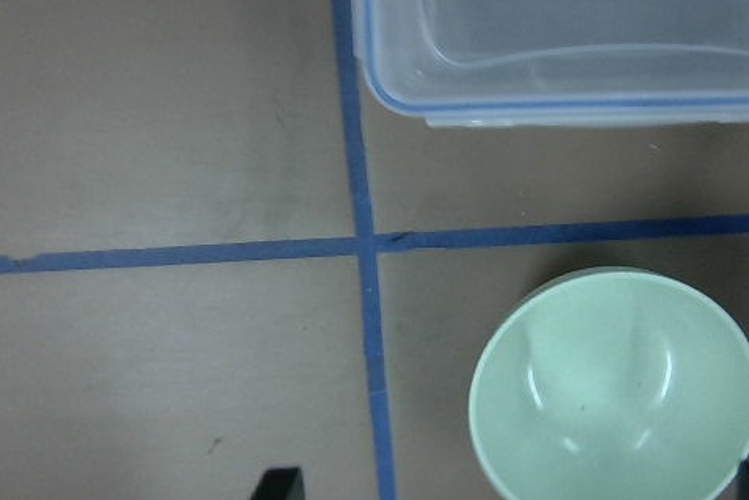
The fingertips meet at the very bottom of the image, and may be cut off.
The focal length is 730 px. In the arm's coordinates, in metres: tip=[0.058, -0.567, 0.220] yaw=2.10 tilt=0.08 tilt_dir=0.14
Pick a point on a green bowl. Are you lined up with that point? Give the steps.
Green bowl: at (618, 387)
Where the gripper would land: (498, 252)
Offset right in the picture: about 0.063 m
Offset up in the picture: about -0.076 m
Picture right, in the arm's axes = (cos(yaw), sin(yaw)) = (cos(2.10), sin(2.10)) = (-0.505, 0.863)
Picture up, in the arm's axes = (-sin(yaw), cos(yaw)) = (-0.863, -0.505)
Move = offset right * picture right + offset up * picture up = 0.063 * (-0.505, 0.863) + (-0.076) * (-0.863, -0.505) = (0.034, 0.093) m
Goal = tip + move = (0.058, -0.567) + (0.034, 0.093) = (0.092, -0.474) m
Length of the move = sqrt(0.034^2 + 0.093^2) = 0.099 m
Lined up (within 0.02 m)? 0.099 >= 0.02, so no
